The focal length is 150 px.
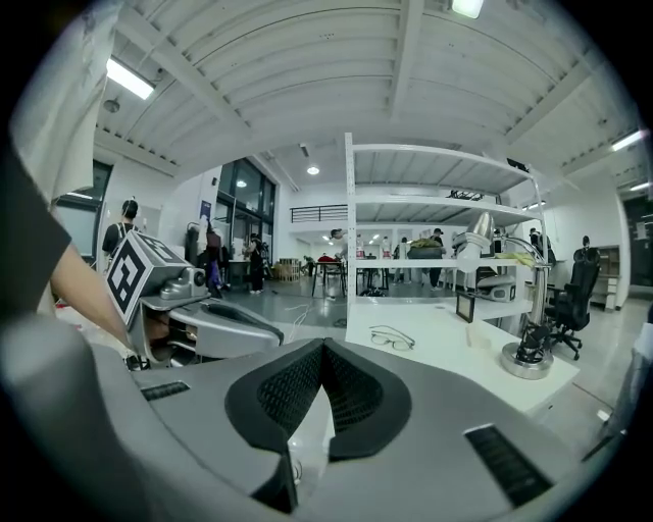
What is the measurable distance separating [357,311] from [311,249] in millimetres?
5495

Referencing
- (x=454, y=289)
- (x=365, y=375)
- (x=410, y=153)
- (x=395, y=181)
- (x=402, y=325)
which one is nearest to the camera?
(x=365, y=375)

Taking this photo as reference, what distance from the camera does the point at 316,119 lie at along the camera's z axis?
150.1 cm

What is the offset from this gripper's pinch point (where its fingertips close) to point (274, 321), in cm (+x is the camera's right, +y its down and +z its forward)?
(-62.3, 71.4, 165.9)

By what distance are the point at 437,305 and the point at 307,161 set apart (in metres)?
6.114

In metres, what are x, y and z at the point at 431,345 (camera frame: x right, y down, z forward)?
(0.318, 0.261, 0.380)

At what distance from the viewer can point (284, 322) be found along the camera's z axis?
5.792 feet

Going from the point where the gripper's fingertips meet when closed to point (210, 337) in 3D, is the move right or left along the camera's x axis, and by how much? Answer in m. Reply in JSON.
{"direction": "left", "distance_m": 0.089}

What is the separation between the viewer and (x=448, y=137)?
1.462 m

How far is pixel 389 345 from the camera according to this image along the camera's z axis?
41.9 centimetres

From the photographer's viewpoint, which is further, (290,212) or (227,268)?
(290,212)

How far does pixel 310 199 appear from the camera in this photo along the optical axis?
635.0 centimetres

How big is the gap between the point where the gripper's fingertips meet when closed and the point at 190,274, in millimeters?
153

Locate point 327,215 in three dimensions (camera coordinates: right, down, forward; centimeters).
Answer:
(2.7, -179.5, 618.7)

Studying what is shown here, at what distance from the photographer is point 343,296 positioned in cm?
313.9

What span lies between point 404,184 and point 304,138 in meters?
1.375

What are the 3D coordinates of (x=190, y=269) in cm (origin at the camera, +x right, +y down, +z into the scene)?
(-15.6, 1.2, 14.3)

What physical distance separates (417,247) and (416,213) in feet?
0.966

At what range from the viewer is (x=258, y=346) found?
11.9 cm

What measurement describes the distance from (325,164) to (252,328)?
6.434m

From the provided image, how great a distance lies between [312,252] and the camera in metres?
6.150

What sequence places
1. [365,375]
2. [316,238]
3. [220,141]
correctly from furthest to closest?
[316,238] > [220,141] > [365,375]

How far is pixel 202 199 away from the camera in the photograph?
280.9 centimetres

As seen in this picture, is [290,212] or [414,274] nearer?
[414,274]

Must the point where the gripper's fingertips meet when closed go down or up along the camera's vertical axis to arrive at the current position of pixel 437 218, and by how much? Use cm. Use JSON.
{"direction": "up", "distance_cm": 44.3}

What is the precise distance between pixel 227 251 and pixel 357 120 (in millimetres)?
3733

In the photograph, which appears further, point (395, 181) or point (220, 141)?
point (220, 141)
